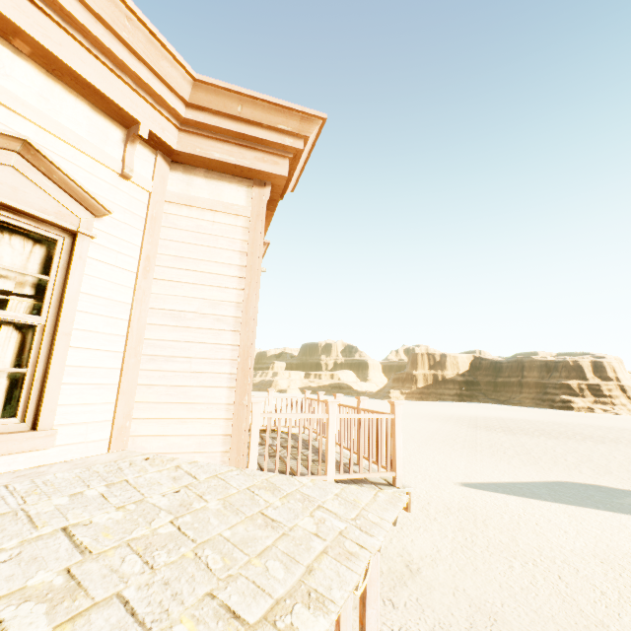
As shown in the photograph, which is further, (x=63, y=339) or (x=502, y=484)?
(x=502, y=484)

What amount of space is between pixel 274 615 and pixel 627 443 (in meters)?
43.8

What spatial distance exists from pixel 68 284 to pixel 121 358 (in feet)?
2.71

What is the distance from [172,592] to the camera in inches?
68.1

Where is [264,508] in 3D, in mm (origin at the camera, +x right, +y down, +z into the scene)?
(-445, 1688, 2764)

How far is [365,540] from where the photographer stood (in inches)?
106

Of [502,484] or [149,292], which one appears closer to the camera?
[149,292]

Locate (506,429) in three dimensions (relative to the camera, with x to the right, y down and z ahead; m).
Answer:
(23.00, 13.73, 38.03)

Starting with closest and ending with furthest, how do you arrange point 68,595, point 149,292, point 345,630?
1. point 68,595
2. point 149,292
3. point 345,630

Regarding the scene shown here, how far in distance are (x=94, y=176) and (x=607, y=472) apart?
27739mm

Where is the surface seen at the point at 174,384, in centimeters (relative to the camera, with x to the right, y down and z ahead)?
(-149, 72, 333)

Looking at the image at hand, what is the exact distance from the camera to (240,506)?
8.83 feet

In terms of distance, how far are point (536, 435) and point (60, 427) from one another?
42.4 metres

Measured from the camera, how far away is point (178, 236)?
3.63m

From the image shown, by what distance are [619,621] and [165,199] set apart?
11672 mm

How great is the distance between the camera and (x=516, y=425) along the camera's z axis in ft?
140

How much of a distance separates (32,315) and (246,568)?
2523 millimetres

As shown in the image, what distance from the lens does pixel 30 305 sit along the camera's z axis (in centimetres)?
267

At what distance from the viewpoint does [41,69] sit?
2.66m

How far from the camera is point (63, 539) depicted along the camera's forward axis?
1.87 meters

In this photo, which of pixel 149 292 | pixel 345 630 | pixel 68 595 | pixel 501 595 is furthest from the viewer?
pixel 501 595

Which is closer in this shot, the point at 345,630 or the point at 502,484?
the point at 345,630

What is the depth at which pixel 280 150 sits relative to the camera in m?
3.96
